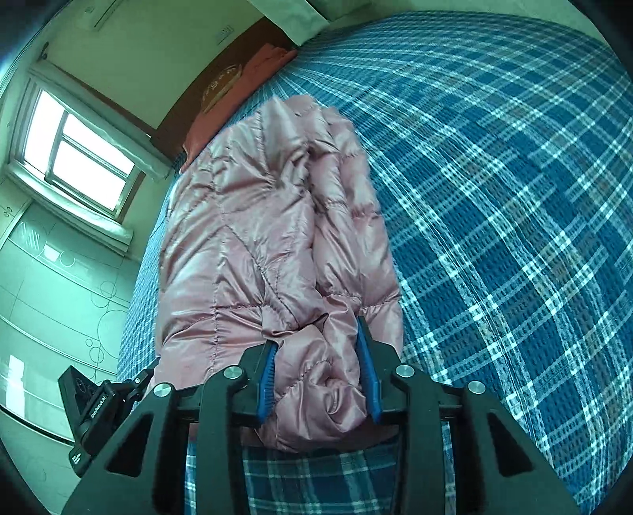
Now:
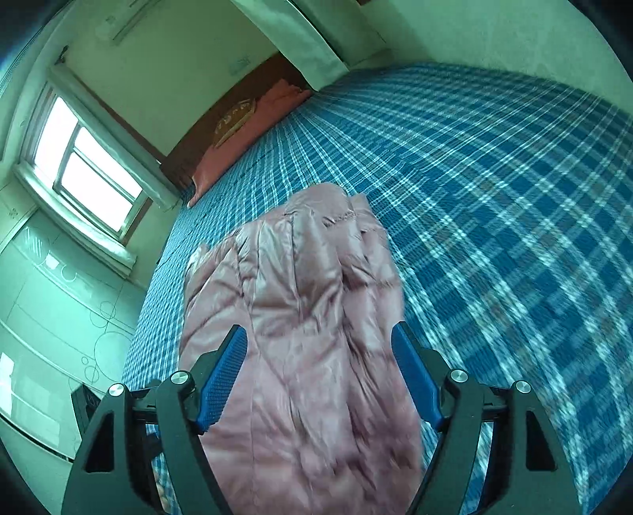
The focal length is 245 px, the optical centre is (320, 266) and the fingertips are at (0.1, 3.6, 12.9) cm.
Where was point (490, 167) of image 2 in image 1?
[455, 69]
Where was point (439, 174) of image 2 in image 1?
[407, 80]
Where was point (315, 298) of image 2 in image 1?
[282, 165]
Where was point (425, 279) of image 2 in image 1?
[393, 155]
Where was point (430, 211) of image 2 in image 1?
[398, 107]
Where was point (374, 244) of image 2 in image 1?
[340, 131]
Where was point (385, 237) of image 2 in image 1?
[352, 128]
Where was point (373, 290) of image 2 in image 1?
[336, 156]
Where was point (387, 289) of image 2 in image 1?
[351, 158]
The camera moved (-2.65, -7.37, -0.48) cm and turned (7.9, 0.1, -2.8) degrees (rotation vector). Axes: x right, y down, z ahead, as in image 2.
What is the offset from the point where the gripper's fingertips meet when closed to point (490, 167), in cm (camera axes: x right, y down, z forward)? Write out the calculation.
In image 1: (455, 69)
Lens distortion: too large to triangulate
Estimated depth ≈ 20.1 cm
Right of the camera ≈ 18.4 cm
Down from the camera ≈ -10.7 cm
Offset = (right, down, depth) - fingertips = (18.4, -10.7, 20.1) - (0.1, 3.6, 12.9) = (18.3, -14.3, 7.2) cm
Between the fingers? no
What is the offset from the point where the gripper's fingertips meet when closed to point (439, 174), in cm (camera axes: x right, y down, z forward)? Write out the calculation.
In image 1: (407, 80)
Lens distortion: too large to triangulate
Estimated depth ≈ 24.5 cm
Right of the camera ≈ 13.8 cm
Down from the camera ≈ -10.7 cm
Offset = (right, down, depth) - fingertips = (13.8, -10.7, 24.5) - (0.1, 3.6, 12.9) = (13.7, -14.3, 11.6) cm
Between the fingers? no
